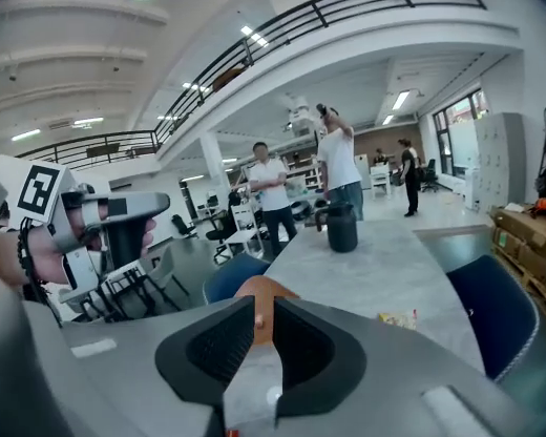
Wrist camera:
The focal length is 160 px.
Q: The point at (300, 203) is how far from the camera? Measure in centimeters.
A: 254.6
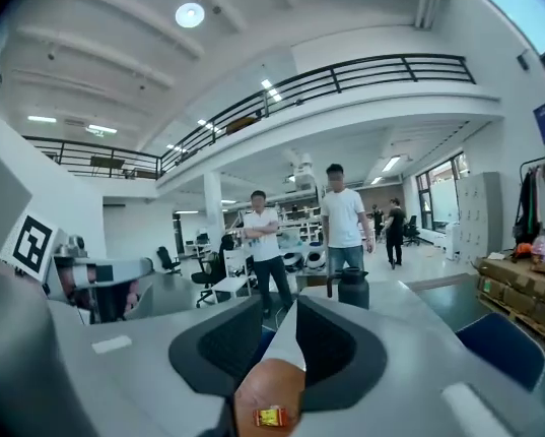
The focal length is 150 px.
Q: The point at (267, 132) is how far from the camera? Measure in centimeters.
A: 225.5
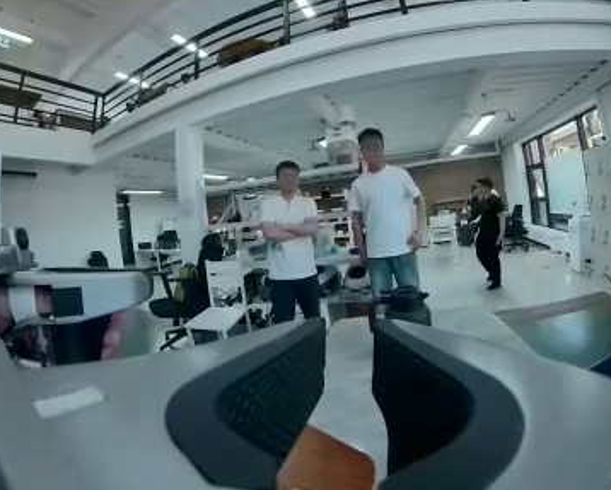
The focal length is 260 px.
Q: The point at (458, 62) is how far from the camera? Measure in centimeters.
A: 157.3
